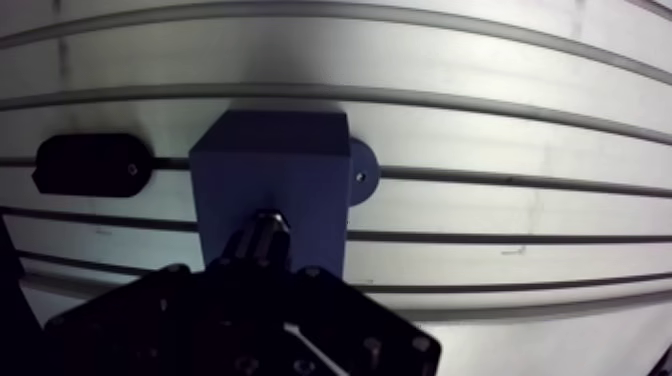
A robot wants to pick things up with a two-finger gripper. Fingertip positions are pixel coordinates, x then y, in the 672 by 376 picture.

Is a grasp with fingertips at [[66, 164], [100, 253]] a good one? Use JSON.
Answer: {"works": false, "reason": "finger_hits_object"}

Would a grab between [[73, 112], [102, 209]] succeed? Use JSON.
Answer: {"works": true}

